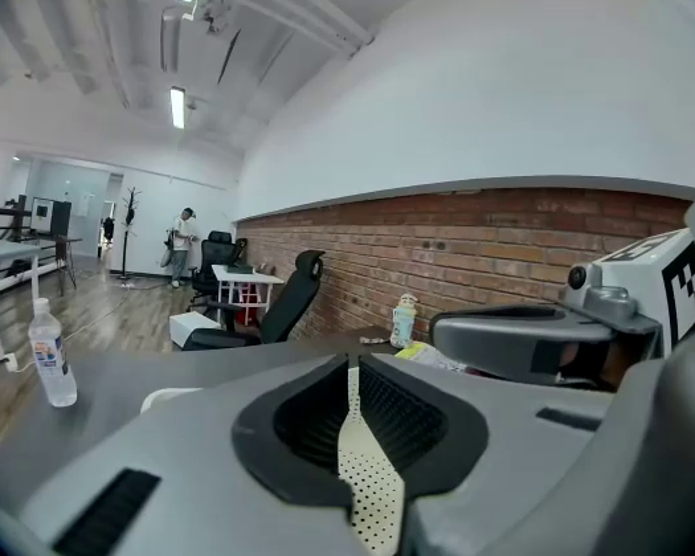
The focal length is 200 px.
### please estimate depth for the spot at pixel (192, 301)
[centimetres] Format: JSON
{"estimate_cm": 265.0}

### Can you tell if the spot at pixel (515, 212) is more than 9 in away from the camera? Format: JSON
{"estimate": true}

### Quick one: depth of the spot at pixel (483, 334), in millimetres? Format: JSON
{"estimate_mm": 100}

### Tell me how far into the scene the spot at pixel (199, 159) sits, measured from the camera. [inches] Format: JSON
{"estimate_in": 130.3}

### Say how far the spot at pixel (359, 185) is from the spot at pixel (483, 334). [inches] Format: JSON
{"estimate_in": 40.7}

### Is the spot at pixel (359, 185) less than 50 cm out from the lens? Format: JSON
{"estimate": false}

